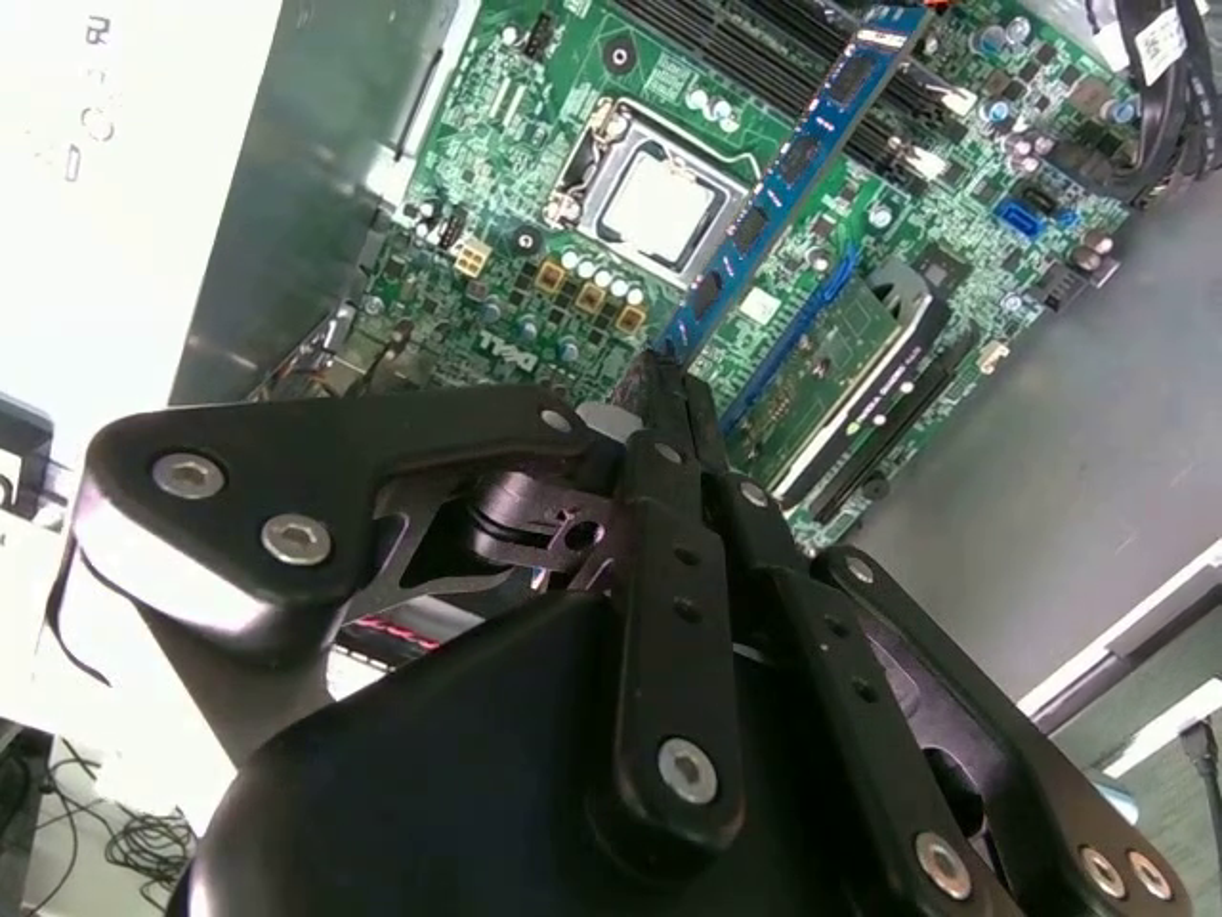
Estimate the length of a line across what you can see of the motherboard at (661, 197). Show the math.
Physical size ≈ 25.3 cm
Edge pixels: (428, 126), (1043, 316)
Size in pixels = √((1043 - 428)² + (316 - 126)²) = 644 px
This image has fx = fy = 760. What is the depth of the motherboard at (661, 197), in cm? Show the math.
Depth = focal length · physical size / size in pixels = 760 · 25.3 / 644 = 29.9 cm
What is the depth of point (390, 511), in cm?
9.2
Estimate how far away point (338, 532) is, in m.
0.07
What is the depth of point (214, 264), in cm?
16.6
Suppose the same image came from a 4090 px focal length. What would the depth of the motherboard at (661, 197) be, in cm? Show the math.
Depth = focal length · physical size / size in pixels = 4090 · 25.3 / 644 = 160.7 cm
